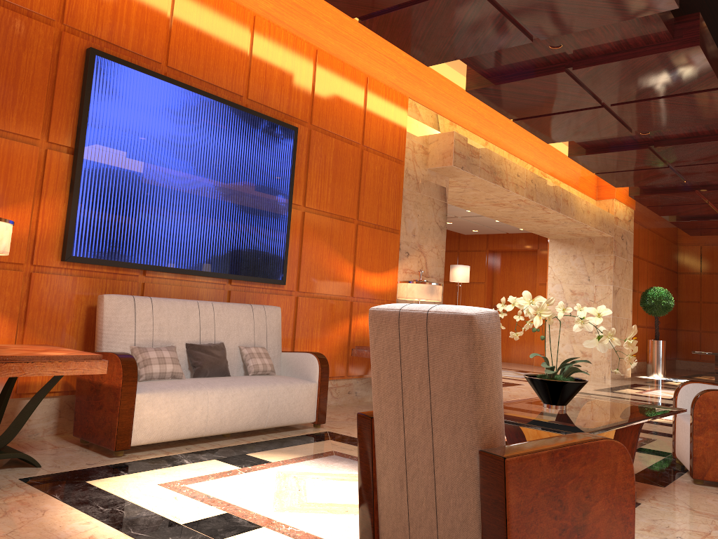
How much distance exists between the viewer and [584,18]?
4.77 meters

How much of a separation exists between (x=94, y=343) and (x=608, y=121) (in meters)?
5.83

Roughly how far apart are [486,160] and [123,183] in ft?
16.3

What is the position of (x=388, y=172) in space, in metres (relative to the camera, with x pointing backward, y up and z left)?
(-6.90, 0.80, -0.33)

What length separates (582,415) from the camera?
312 cm

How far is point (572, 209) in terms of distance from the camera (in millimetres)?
10403

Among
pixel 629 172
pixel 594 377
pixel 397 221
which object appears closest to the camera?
pixel 397 221

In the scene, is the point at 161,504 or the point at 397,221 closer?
the point at 161,504

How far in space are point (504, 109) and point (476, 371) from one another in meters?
5.64

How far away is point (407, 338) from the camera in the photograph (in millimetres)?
1982

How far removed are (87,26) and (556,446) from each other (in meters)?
4.02

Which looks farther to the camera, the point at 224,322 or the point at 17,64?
the point at 224,322

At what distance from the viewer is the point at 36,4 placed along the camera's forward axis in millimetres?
3976

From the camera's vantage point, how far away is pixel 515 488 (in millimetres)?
1641

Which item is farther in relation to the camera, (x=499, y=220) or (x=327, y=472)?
(x=499, y=220)

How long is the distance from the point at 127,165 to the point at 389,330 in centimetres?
302

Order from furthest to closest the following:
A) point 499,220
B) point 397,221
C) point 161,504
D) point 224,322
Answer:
point 499,220, point 397,221, point 224,322, point 161,504

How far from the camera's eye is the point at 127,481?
3.14 metres

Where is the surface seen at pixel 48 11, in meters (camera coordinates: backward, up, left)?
(-4.03, 1.51, 2.01)

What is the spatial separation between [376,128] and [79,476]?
462cm

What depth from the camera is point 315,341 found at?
5.94 meters

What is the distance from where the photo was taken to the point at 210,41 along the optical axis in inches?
198

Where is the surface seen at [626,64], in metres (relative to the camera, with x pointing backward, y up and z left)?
(-5.54, 1.60, -2.39)
